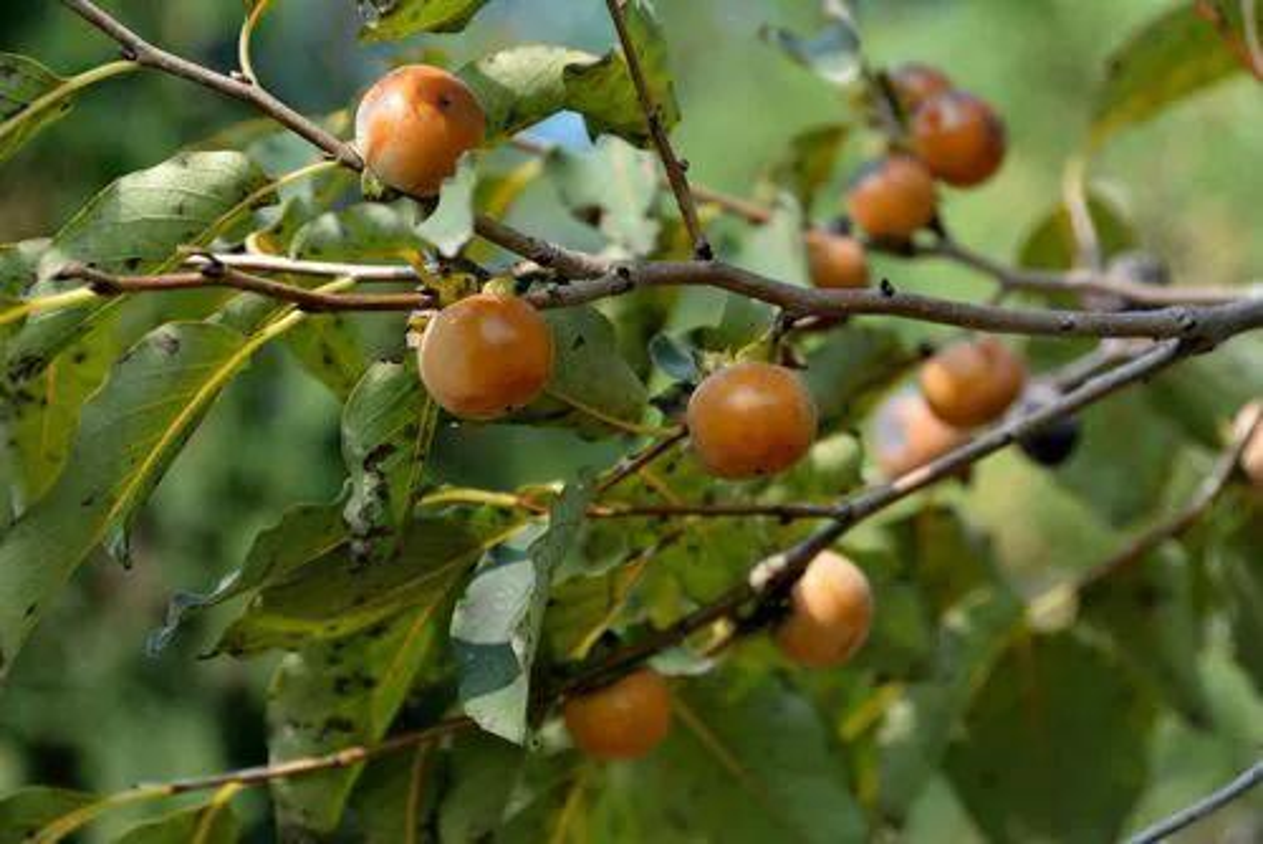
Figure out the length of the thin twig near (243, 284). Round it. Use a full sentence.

The estimated length of the thin twig near (243, 284) is 7 cm.

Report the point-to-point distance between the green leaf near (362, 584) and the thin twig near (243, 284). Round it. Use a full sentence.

A straight line from the green leaf near (362, 584) to the thin twig near (243, 284) would be 9 cm long.

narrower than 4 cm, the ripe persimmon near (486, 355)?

Yes

